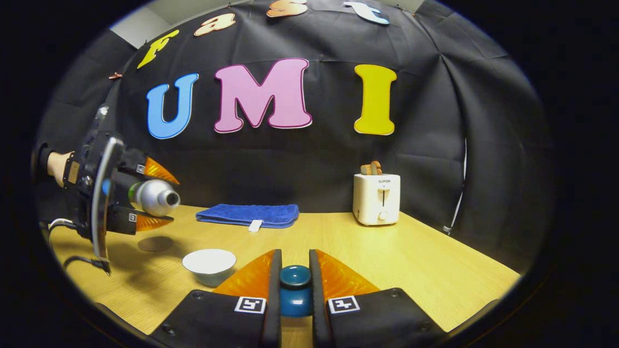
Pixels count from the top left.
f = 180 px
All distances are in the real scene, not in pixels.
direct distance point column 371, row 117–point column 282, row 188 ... 18.2 inches
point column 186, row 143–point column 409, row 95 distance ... 37.5 inches
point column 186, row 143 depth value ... 24.7 inches
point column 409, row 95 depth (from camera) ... 21.2 inches
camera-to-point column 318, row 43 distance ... 20.6 inches
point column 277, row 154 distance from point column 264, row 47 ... 21.0 inches
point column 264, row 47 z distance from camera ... 20.9 inches
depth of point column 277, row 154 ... 25.6 inches
